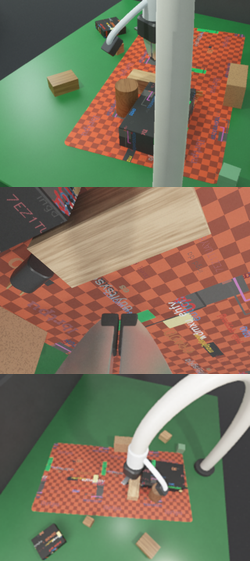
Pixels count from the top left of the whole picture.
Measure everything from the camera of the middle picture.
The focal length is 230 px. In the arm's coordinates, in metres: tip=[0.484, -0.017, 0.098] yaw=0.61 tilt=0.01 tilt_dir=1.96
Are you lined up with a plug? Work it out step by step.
Plug: pixel (30, 275)
Going straight down, the gripper lands at: (124, 258)
Gap right in the image ≈ -0.079 m
Gap up in the image ≈ -0.040 m
Image right, in the arm's axes = (cos(yaw), sin(yaw)) = (cos(0.61), sin(0.61)) = (0.820, 0.573)
Image up, in the arm's axes = (-sin(yaw), cos(yaw)) = (-0.573, 0.820)
Move = gap right × image right + gap up × image up = -0.079 × (0.820, 0.573) + (-0.040) × (-0.573, 0.820) = (-0.042, -0.078) m
New position = tip + move = (0.484, -0.017) + (-0.042, -0.078) = (0.442, -0.095) m
Distance to move = √((-0.042)² + (-0.078)²) = 0.089 m
Lined up (within 0.02 m)? 0.089 ≥ 0.02, so no
